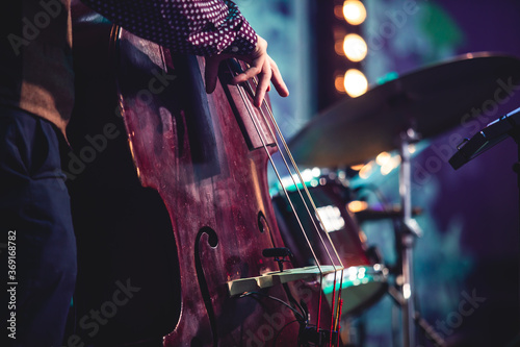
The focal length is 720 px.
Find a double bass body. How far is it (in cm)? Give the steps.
Position in the image: (184, 213)
Edges: (131, 34), (209, 344)
Apparent size = sqrt((209 - 131)^2 + (344 - 34)^2) = 320 px
True size: about 54.0 cm
Depth = focal length * true size / apparent size = 720 * 54.0 / 320 = 121.5 cm
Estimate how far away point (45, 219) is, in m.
1.049
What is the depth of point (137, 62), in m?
1.223
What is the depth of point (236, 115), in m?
1.335
